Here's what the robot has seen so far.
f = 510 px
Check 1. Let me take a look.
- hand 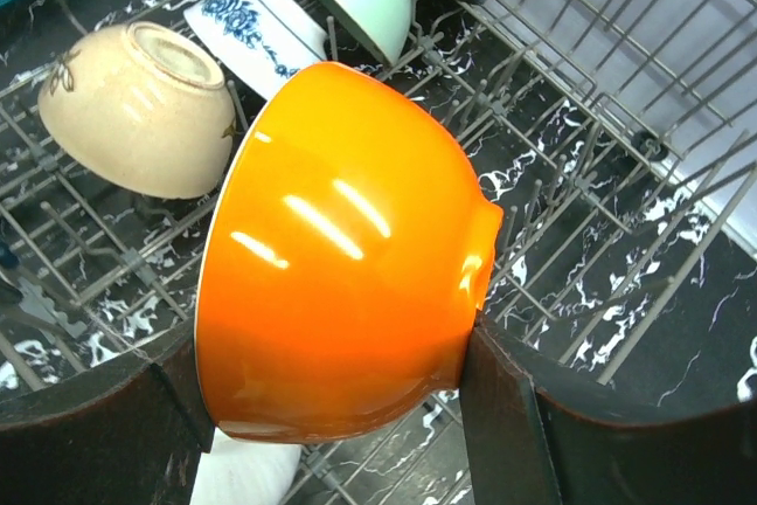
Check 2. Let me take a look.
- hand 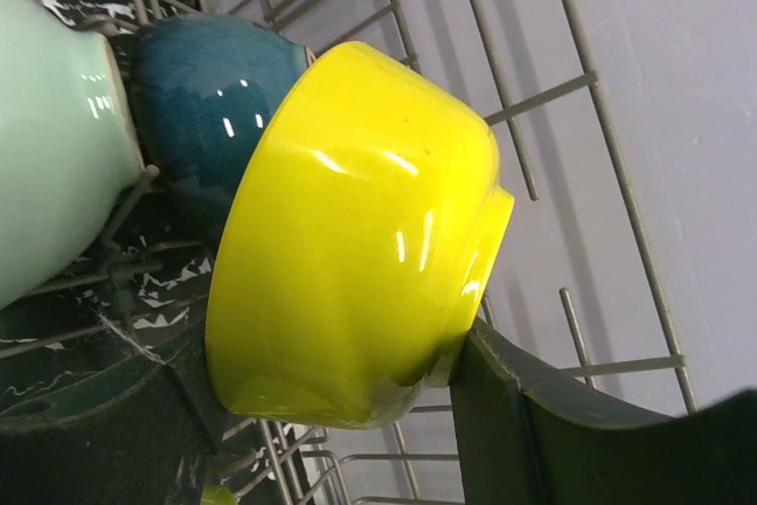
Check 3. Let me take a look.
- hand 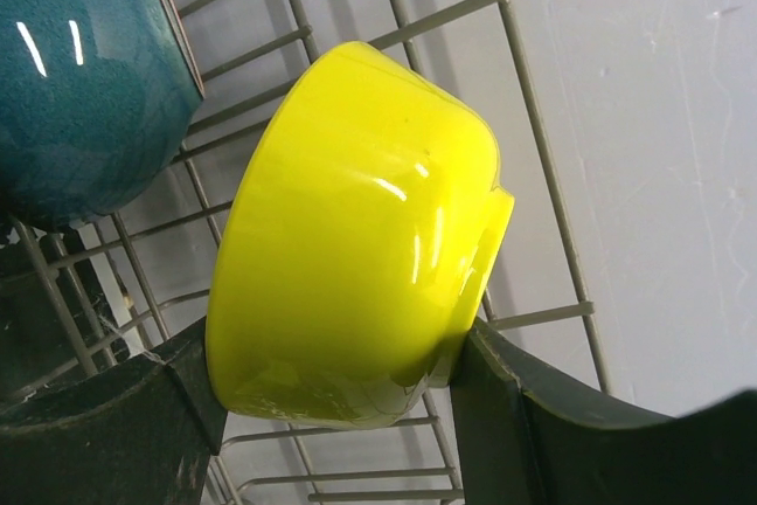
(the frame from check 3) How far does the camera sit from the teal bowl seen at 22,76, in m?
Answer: 0.149 m
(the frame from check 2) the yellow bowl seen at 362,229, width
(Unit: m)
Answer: 0.060 m
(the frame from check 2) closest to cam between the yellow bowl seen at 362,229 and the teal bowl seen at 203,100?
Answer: The yellow bowl
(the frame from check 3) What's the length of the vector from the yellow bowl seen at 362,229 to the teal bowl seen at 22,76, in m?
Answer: 0.121 m
